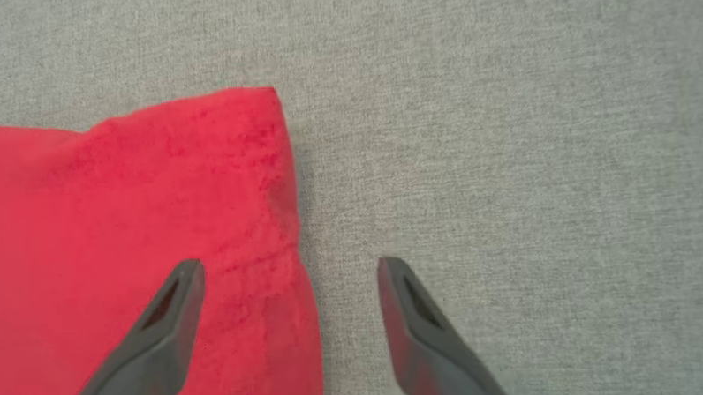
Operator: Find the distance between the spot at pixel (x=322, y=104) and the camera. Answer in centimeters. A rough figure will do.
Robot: 19 cm
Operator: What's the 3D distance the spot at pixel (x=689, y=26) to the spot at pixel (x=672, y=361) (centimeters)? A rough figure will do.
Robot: 12 cm
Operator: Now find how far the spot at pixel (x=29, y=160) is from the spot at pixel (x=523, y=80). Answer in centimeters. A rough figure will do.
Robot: 21 cm
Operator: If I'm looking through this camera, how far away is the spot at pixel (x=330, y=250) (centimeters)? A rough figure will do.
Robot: 18 cm
